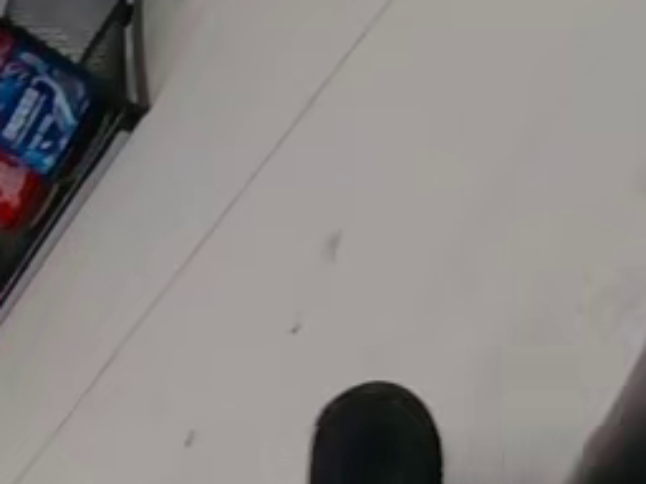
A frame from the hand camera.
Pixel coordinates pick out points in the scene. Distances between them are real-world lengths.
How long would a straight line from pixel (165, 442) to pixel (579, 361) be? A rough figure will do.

15 centimeters.

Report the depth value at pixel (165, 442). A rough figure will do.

27 centimeters.

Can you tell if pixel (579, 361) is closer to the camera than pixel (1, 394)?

Yes.

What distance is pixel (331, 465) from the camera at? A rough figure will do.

9 centimeters.

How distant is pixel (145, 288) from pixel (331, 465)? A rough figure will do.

27 centimeters.

